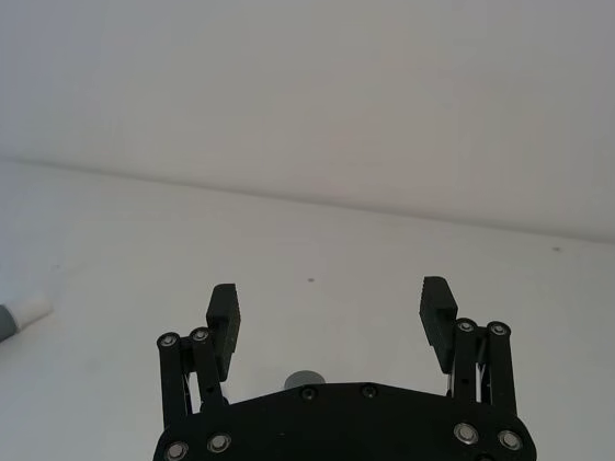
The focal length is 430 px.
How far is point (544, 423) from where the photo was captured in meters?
0.245

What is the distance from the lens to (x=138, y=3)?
483 millimetres

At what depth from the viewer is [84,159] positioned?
2.051ft

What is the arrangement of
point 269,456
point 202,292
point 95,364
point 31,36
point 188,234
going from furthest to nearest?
point 31,36 → point 188,234 → point 202,292 → point 95,364 → point 269,456

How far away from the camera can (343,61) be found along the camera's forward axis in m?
0.434

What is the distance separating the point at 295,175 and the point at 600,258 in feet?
1.067

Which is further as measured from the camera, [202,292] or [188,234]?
[188,234]

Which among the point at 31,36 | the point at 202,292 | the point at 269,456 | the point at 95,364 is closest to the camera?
the point at 269,456

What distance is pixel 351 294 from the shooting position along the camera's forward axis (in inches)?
14.20

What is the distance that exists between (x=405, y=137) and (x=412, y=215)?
3.48 inches

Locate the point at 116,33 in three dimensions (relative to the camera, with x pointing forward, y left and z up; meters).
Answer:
(0.510, 0.225, 0.233)

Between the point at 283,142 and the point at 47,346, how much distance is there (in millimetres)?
310

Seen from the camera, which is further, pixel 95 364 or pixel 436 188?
pixel 436 188

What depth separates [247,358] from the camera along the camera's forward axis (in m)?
0.300

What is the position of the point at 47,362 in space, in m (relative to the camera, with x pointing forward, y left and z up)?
(0.300, 0.182, -0.093)

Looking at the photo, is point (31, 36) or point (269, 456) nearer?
point (269, 456)

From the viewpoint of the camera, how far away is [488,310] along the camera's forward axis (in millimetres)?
336

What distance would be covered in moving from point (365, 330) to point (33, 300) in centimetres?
27.0

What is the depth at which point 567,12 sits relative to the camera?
352 mm

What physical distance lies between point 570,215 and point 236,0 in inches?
15.78

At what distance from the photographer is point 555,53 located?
0.367 m

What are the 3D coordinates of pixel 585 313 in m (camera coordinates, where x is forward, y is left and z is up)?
(0.327, -0.216, -0.065)

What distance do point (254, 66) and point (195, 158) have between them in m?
0.150
